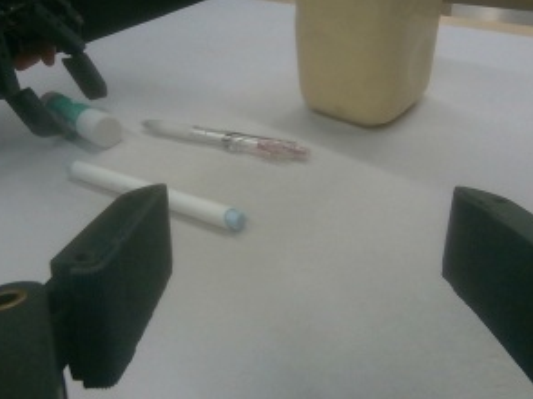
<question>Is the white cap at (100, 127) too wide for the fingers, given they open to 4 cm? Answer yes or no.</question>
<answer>No.</answer>
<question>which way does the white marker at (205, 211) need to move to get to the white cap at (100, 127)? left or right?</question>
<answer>Left.</answer>
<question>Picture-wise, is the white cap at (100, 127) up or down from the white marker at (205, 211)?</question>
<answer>Up.</answer>
